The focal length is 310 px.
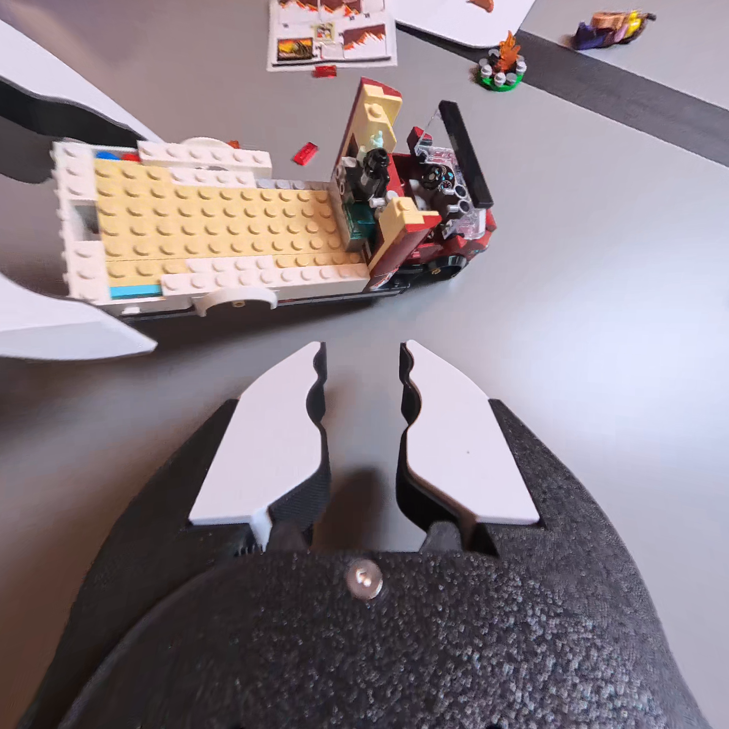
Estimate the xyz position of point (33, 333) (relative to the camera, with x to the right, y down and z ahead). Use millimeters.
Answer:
(-93, -9, 86)

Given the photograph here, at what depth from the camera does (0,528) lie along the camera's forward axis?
0.155 m

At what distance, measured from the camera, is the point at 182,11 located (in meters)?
0.250

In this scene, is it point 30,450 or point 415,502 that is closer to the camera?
point 415,502

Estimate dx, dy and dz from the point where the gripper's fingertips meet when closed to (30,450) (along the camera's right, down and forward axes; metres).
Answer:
(-0.179, 0.055, 0.020)

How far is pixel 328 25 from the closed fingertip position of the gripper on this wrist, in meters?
0.274

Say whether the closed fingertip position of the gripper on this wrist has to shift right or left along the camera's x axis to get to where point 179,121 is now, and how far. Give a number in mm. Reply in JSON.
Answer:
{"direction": "left", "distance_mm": 133}

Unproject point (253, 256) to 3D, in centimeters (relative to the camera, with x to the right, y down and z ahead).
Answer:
(-4.5, -4.4, 12.3)

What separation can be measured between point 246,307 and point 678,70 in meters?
0.348

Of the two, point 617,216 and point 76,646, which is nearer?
point 76,646

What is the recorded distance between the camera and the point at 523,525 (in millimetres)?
61

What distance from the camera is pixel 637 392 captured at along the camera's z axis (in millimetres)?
165

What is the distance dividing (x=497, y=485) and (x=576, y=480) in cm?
1.8

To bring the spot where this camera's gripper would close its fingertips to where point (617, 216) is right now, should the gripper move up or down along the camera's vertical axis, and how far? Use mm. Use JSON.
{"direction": "up", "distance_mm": 84}

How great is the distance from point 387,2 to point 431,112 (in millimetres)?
106

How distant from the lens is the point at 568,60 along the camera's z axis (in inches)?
8.86

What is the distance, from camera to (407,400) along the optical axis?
10.4 cm

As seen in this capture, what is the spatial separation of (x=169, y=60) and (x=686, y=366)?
0.409 meters

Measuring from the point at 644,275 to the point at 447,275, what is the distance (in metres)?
0.117

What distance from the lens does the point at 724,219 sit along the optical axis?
18.9 cm

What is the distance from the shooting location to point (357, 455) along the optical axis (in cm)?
16.1

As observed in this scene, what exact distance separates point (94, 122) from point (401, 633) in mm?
173

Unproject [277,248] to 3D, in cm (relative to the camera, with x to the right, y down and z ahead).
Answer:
(-3.6, -4.8, 12.7)

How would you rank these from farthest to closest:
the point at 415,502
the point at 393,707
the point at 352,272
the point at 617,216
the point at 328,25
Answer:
the point at 328,25 → the point at 617,216 → the point at 352,272 → the point at 415,502 → the point at 393,707

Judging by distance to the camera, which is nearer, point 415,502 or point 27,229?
point 415,502

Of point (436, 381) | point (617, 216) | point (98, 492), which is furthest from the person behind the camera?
point (617, 216)

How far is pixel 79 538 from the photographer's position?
15.3 centimetres
